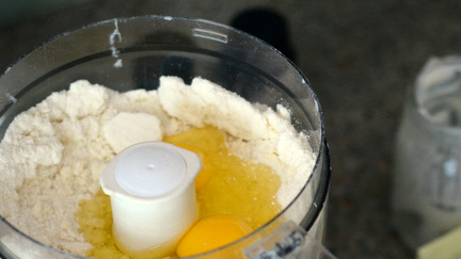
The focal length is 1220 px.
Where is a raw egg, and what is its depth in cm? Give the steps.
Pixel: (215, 240)
Endpoints: (177, 255), (251, 230)
Apparent size = sqrt((251 - 177)**2 + (255 - 230)**2) = 78 px
True size ~ 3.7 cm
Depth = focal length * true size / apparent size = 1220 * 3.7 / 78 = 57.9 cm
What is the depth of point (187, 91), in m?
0.64
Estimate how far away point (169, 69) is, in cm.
65.4
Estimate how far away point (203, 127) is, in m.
0.63
